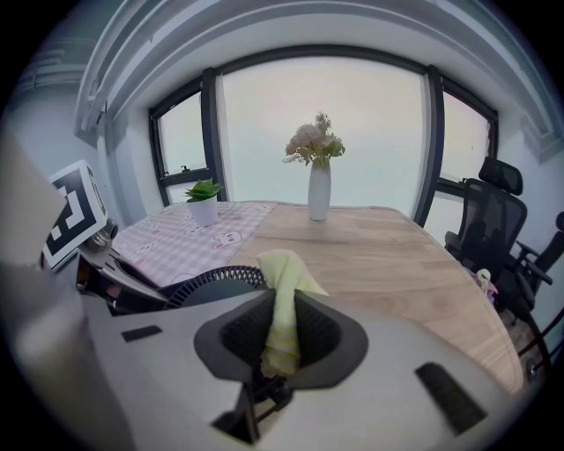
Query: How far away does the spot at 278,255 sit from the point where this was shot? Reply in plain English.
Result: The estimated depth of the spot at 278,255 from the camera is 11.6 cm.
Query: How far away does the spot at 294,111 sit from the point where this was shot? Reply in plain English.
Result: The estimated depth of the spot at 294,111 from the camera is 75.2 cm.
Query: How far away does the spot at 253,136 sit from the point where this was shot? Reply in plain English.
Result: The estimated depth of the spot at 253,136 from the camera is 89.7 cm.
Query: How far away does the spot at 229,165 sit from the point where this was shot? Reply in plain English.
Result: The estimated depth of the spot at 229,165 from the camera is 104.8 cm.
Query: How far away does the spot at 247,264 sit from the point where this was shot? Reply in plain English.
Result: The estimated depth of the spot at 247,264 from the camera is 27.4 cm.
Query: How far away does the spot at 194,228 sit from the point where this was shot? Reply in plain English.
Result: The estimated depth of the spot at 194,228 from the camera is 43.1 cm.
Query: How far would I have to move to get from the spot at 294,111 to the spot at 194,228 in a straight line? Reply in plain English.
Result: The spot at 194,228 lies at a distance from the spot at 294,111 of about 95.2 cm.
Query: need distance the spot at 278,255 to the spot at 253,136
Reply in plain English.
Result: The distance separating the spot at 278,255 and the spot at 253,136 is roughly 108.3 cm.
